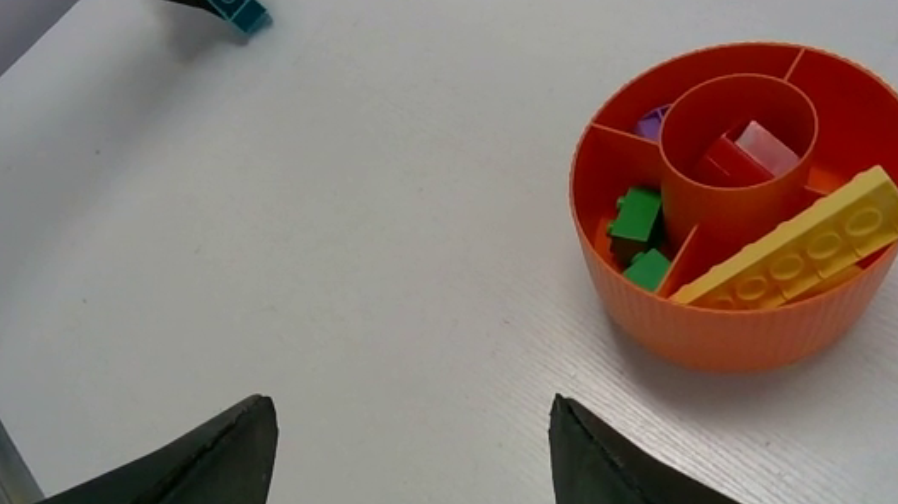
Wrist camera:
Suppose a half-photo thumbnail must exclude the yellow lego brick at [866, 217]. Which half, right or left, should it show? left
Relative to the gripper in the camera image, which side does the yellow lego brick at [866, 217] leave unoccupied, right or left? left
